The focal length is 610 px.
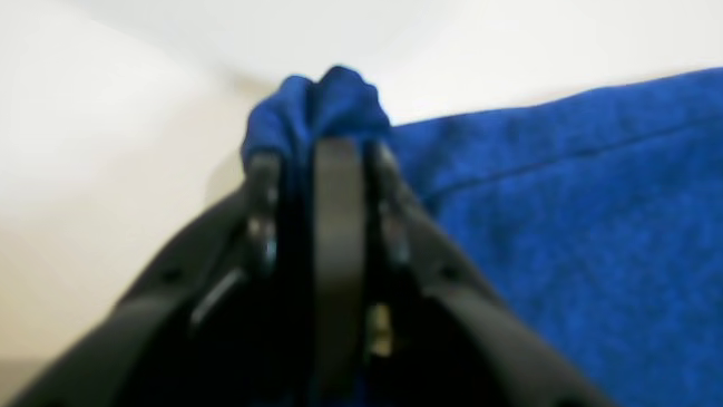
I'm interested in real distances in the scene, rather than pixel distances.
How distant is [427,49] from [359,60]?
0.015 metres

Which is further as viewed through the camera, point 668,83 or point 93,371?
point 668,83

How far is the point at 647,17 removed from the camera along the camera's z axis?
13.9 centimetres

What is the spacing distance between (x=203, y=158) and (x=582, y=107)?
0.080 metres

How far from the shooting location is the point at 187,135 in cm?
12.8

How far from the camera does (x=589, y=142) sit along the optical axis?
0.127 metres

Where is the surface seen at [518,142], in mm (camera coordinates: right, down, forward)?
(31, -12, 126)

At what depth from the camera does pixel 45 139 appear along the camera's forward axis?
126 millimetres

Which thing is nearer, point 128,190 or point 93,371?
point 93,371

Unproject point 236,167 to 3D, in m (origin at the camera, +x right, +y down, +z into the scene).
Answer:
(-0.027, -0.008, 0.127)

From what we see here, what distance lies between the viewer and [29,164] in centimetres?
12.5

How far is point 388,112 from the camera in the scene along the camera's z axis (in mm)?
130

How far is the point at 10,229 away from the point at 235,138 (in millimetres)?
51

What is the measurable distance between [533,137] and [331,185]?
47 millimetres

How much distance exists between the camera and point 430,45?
13.5 cm

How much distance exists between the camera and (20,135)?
12.7 cm

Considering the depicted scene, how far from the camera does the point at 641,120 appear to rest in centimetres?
13.1

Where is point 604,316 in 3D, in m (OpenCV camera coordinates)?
(0.047, 0.022, 0.122)

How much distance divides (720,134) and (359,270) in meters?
0.086
